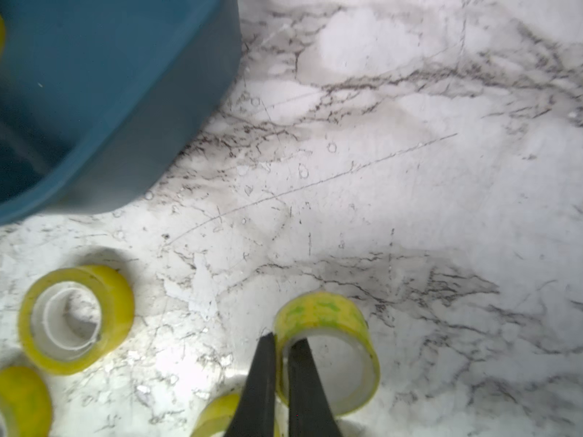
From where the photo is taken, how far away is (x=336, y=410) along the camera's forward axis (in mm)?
95

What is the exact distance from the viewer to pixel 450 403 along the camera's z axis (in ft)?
0.453

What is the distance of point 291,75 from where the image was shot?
152 millimetres

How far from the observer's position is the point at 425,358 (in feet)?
0.459

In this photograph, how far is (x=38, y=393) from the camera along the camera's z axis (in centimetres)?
12.8

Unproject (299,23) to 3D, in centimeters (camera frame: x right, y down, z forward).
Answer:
(0.5, -11.7, 15.5)

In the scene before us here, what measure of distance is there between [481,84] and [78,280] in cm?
25.3

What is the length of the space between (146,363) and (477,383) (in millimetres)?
182

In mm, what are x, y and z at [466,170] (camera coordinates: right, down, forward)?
(104, -27, 150)

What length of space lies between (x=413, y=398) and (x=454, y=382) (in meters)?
0.024

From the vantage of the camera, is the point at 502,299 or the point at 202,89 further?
the point at 502,299

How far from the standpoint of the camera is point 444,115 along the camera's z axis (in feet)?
0.502

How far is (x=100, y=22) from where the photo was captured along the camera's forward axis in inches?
5.82

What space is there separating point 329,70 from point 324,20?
0.032 meters

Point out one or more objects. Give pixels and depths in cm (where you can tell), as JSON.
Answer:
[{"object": "transparent tape roll", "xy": [322, 314]}, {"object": "storage box", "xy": [152, 113], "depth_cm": 9.8}]

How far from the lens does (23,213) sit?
77 mm
